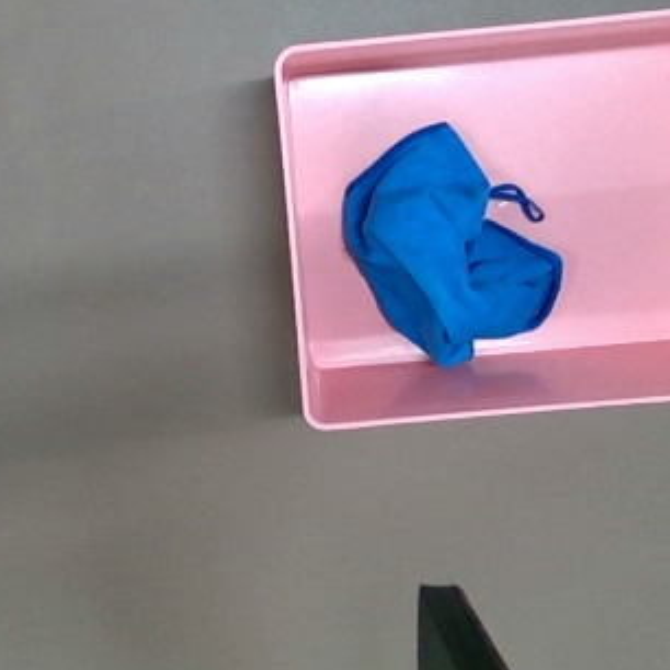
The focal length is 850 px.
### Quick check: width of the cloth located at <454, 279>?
13.1 centimetres

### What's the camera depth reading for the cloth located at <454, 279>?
55.2 centimetres

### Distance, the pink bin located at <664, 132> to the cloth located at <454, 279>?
19.8 centimetres

